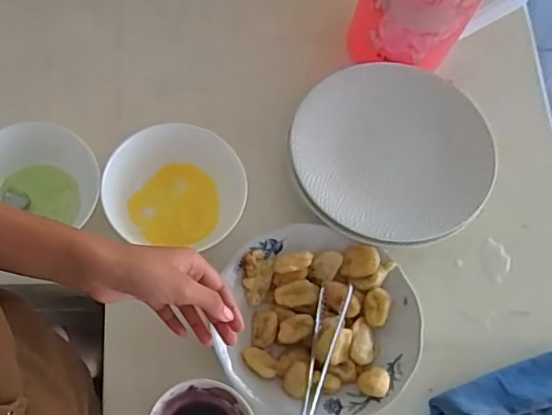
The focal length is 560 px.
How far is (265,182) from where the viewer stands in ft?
2.276

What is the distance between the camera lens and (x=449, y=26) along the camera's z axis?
66.8 centimetres

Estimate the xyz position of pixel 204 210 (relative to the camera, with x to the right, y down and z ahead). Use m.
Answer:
(-0.085, 0.007, 0.647)

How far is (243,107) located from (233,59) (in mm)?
64

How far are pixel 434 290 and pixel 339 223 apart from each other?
12.7 cm

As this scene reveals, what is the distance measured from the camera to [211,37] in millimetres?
748

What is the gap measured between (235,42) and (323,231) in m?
0.285

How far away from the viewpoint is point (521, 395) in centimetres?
55.8

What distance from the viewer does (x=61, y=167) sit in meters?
0.604

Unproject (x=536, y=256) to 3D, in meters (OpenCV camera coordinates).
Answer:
(0.270, 0.061, 0.674)

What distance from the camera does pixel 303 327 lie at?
0.546 meters

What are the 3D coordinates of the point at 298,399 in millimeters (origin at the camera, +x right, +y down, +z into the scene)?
(20, 184, 530)

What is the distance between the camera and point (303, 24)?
0.755 meters

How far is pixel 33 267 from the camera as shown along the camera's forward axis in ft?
1.350

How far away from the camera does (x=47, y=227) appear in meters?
0.404
